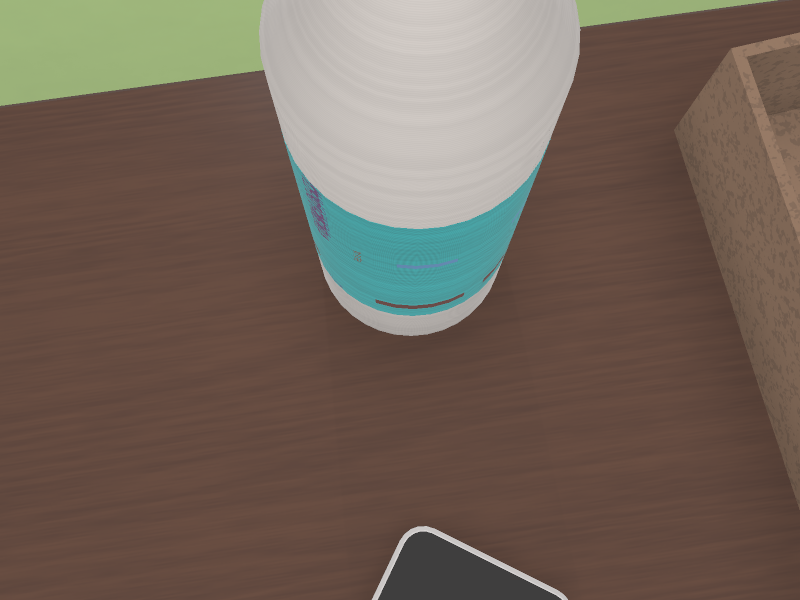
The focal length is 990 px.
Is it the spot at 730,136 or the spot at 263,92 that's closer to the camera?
spot at 730,136
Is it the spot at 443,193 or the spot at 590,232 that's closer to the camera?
spot at 443,193
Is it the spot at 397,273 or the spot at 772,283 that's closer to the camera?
spot at 397,273
